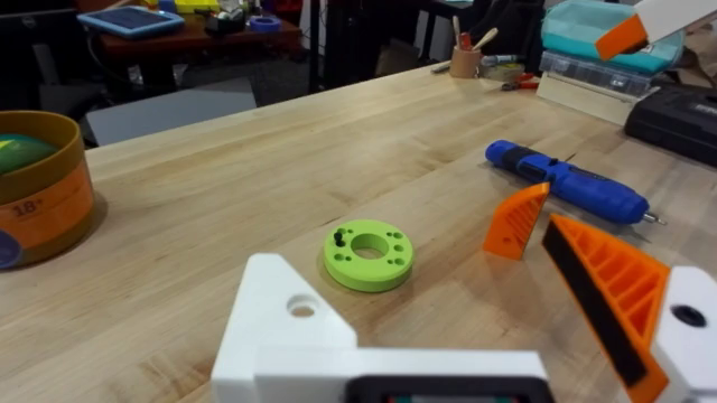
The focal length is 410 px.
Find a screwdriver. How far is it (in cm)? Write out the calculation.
Pixel: (586, 189)
Edges: (570, 201), (582, 170)
Size in the image = √((582 - 570)² + (201 - 170)²) = 33 px
Physical size ≈ 4.2 cm
Depth = focal length × physical size / size in the image = 410 × 4.2 / 33 = 52.2 cm
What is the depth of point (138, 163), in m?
0.524
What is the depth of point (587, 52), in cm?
76.2
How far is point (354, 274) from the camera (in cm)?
36.8
